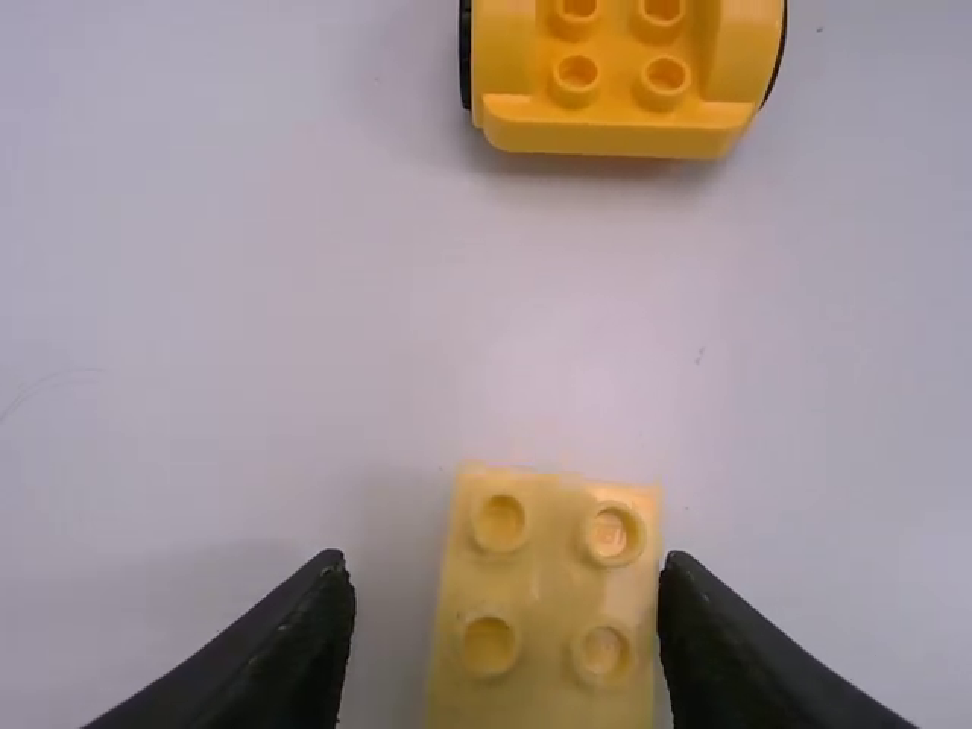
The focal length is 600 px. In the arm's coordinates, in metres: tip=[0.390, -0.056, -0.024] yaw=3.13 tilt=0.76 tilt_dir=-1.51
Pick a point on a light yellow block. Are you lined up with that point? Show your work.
Light yellow block: pixel (544, 621)
Going straight down, the gripper lands at: (501, 585)
Gap right in the image ≈ 0.007 m
Gap up in the image ≈ -0.004 m
Image right, in the arm's axes = (cos(yaw), sin(yaw)) = (cos(3.13), sin(3.13)) = (-1.000, 0.012)
Image up, in the arm's axes = (-sin(yaw), cos(yaw)) = (-0.012, -1.000)
Move = gap right × image right + gap up × image up = 0.007 × (-1.000, 0.012) + (-0.004) × (-0.012, -1.000) = (-0.007, 0.004) m
New position = tip + move = (0.390, -0.056) + (-0.007, 0.004) = (0.383, -0.052) m
Length of the move = √((-0.007)² + 0.004²) = 0.008 m
Lined up (within 0.02 m)? 0.008 < 0.02, so yes
